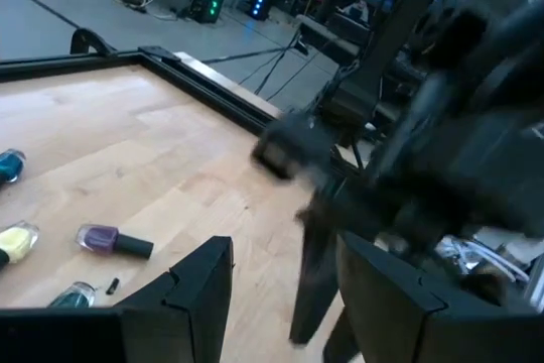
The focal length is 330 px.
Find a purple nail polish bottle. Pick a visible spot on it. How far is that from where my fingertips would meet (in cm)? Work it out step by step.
Where the fingertips would meet: at (282, 241), depth: about 11.0 cm
Purple nail polish bottle: at (101, 238), depth: about 27.3 cm
Ahead = object depth - fingertip depth = 27.3 - 11.0 = 16.3 cm
Right of the fingertips: about -13.7 cm
Down from the fingertips: about 2.6 cm
Distance = sqrt(ahead^2 + right^2 + down^2) = sqrt(16.3^2 + (-13.7)^2 + 2.6^2) = 21.5 cm
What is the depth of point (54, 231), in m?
0.28
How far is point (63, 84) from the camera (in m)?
0.46
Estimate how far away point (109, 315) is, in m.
0.04
